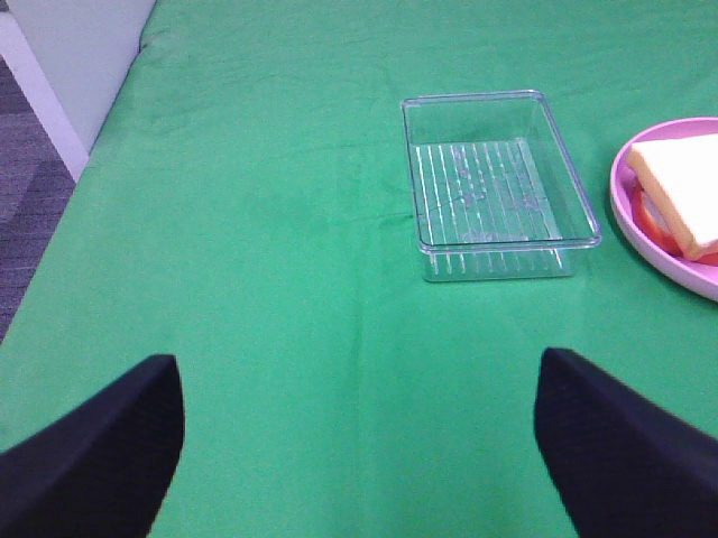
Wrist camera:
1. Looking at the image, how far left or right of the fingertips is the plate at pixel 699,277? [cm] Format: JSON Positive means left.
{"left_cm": -25.1}
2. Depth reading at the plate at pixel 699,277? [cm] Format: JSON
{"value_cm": 40.4}
